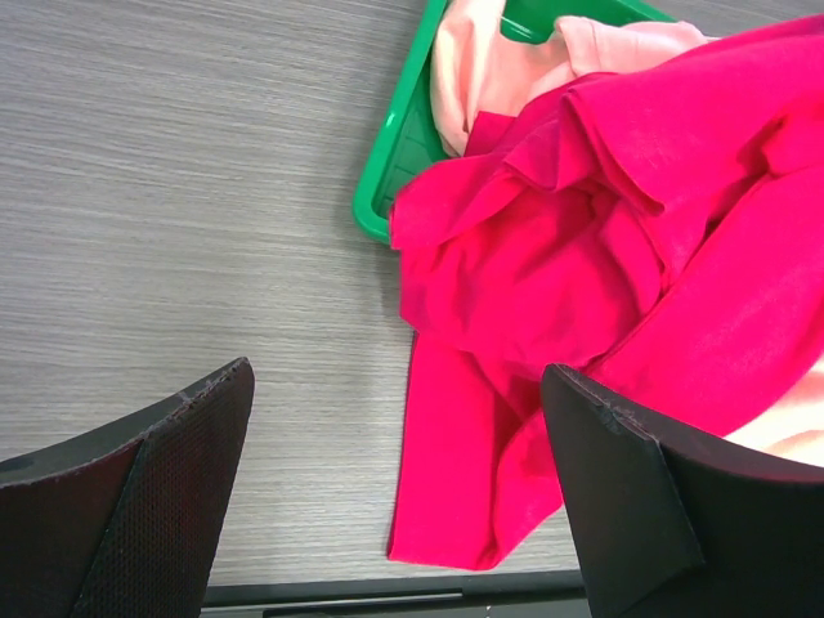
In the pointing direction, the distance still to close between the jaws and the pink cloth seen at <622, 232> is 95 millimetres.
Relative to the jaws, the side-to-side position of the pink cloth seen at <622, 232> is 101 millimetres right.
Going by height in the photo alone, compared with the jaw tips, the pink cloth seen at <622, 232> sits higher.
